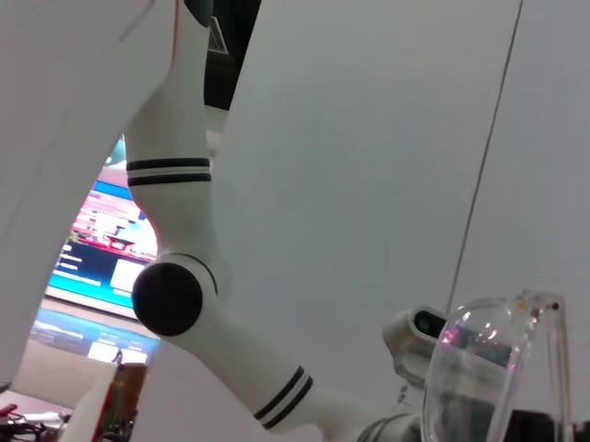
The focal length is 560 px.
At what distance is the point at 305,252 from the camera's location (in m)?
0.800

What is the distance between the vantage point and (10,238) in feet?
0.857

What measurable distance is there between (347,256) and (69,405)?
11.112 ft

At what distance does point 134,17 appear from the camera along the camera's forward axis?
309mm

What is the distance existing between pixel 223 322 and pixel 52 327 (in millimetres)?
4421

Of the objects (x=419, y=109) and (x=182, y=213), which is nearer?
(x=182, y=213)

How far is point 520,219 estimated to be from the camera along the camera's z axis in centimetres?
78.0

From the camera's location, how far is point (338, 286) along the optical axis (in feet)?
2.586

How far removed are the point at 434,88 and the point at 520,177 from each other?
17.6cm

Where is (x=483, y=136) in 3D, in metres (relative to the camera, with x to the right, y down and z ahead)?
(0.260, -0.123, 0.801)

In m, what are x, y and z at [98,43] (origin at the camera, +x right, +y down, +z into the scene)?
(-0.102, -0.090, 0.282)

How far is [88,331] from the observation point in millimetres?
4517

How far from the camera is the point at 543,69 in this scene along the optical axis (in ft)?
2.642

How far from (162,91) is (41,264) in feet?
0.574

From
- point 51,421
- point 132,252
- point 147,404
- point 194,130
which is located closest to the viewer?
point 194,130

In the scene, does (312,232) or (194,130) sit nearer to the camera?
(194,130)

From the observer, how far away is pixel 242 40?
2988 millimetres
